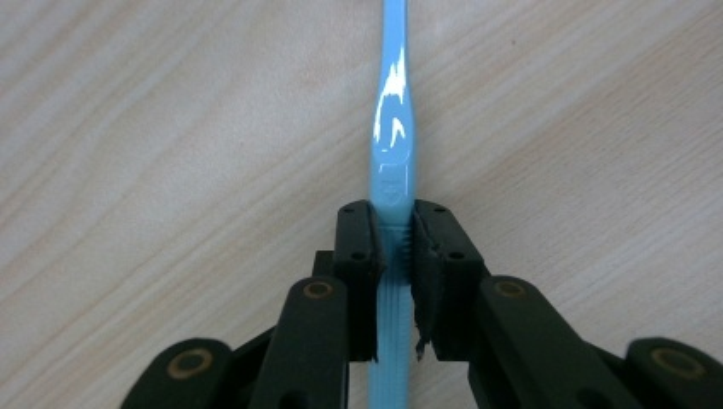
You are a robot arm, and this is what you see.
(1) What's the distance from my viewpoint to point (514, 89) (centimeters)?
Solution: 10.9 centimeters.
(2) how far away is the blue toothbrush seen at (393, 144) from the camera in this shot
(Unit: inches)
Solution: 3.5 inches.
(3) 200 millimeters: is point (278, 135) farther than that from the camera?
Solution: No.
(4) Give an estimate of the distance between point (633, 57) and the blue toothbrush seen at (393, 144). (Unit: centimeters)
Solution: 7.9 centimeters.
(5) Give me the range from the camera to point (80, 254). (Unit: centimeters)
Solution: 12.0 centimeters.
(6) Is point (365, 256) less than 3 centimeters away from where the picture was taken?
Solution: No.
